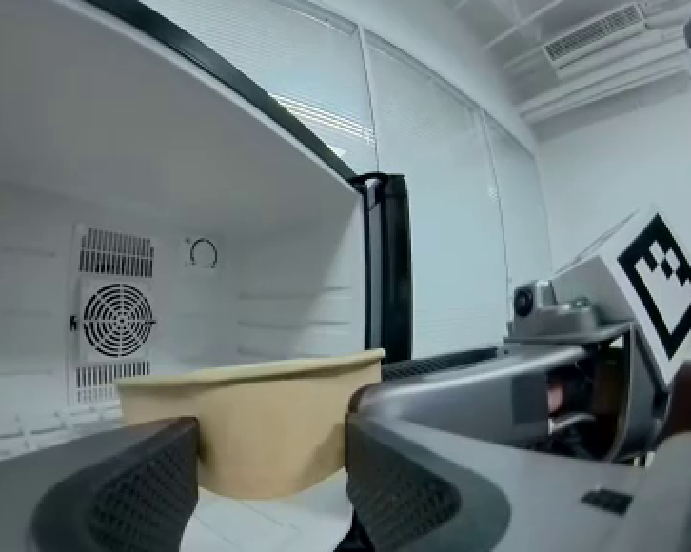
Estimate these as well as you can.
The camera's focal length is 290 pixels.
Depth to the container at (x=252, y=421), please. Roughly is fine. About 82 mm.
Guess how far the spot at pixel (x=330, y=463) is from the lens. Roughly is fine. About 96 mm.
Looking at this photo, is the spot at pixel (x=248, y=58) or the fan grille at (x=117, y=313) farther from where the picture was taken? The spot at pixel (x=248, y=58).
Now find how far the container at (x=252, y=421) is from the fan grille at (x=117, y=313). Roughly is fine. About 261 mm.
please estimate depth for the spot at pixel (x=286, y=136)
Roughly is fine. About 206 mm.
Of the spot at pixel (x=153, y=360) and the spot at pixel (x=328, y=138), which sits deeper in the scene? The spot at pixel (x=328, y=138).
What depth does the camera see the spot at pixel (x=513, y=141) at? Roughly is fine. About 2218 mm.
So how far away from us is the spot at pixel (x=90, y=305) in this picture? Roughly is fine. About 214 mm.
